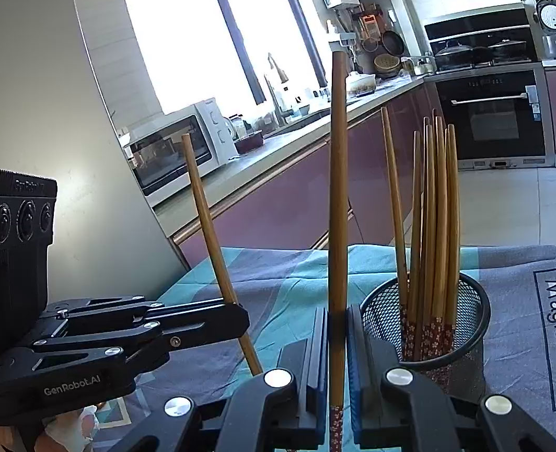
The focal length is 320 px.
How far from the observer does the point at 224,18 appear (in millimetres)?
1703

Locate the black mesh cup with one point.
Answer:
(429, 321)

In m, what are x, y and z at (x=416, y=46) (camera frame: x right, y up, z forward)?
(1.136, 1.603, 2.314)

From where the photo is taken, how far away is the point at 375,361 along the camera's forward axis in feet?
0.264

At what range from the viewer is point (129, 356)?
0.132 m

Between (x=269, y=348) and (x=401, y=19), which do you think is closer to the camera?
(x=269, y=348)

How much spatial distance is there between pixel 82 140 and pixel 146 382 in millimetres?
447

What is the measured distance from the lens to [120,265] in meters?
0.583

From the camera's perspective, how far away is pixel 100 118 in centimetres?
54.9

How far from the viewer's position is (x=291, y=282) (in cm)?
41.8

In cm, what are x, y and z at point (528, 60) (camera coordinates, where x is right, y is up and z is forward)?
(164.5, 119.3, 149.2)

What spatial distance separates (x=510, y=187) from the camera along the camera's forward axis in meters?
1.718

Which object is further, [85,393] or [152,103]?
[152,103]

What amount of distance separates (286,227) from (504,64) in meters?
1.949

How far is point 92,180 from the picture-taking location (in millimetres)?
545

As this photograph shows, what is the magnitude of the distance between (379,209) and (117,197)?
4.229 feet

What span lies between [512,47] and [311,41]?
5.101ft

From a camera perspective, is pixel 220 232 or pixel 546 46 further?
pixel 546 46
